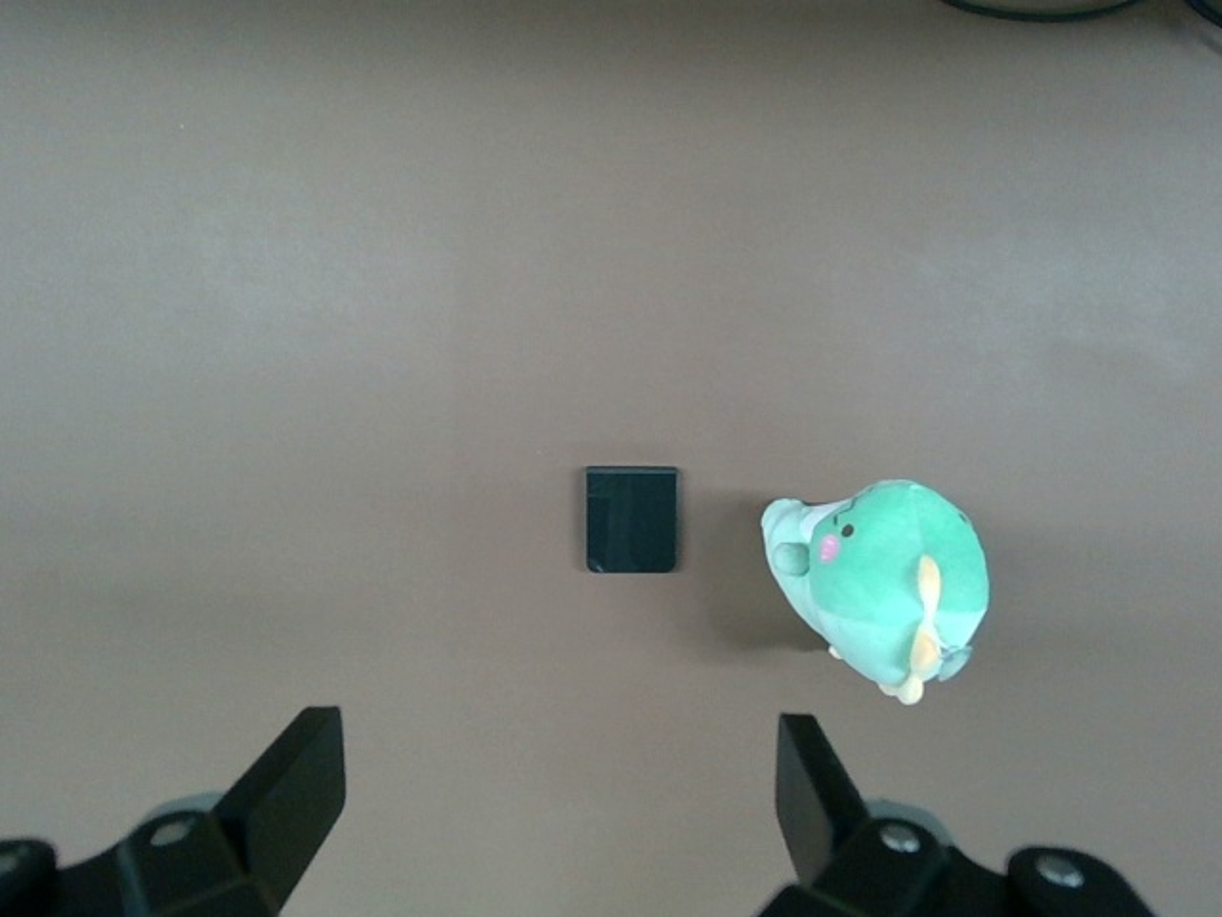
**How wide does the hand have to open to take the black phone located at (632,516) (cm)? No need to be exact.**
7 cm

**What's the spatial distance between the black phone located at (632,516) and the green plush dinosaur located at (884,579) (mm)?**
219 mm

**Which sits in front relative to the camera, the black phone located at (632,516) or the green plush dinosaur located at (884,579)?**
the green plush dinosaur

